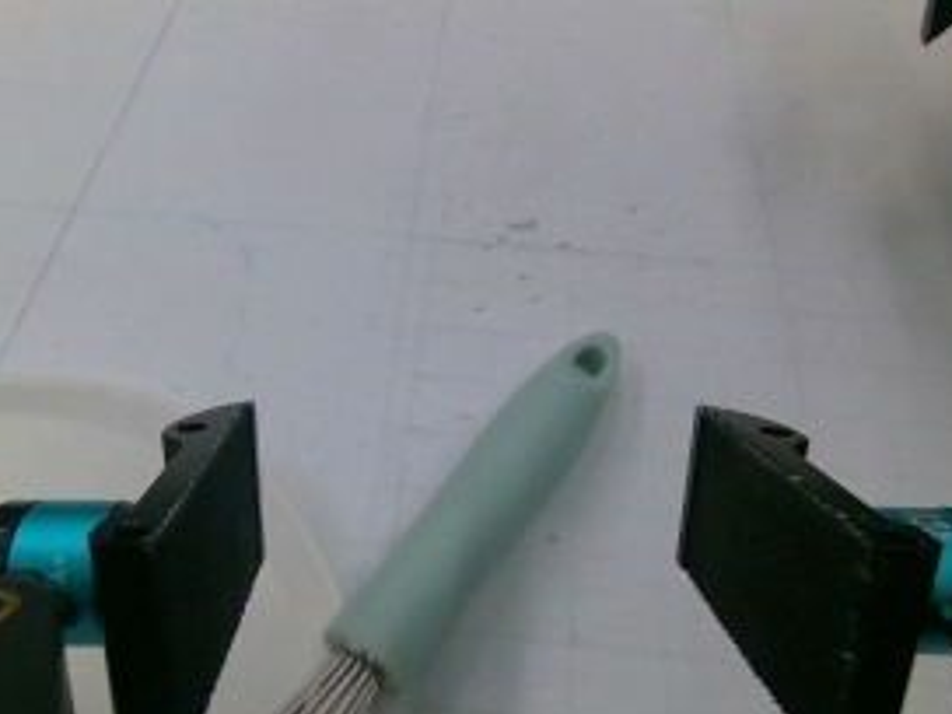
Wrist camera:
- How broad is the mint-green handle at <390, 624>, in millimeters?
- About 24 millimeters across.
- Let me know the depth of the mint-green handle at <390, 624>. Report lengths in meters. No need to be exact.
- 0.18 meters or so.
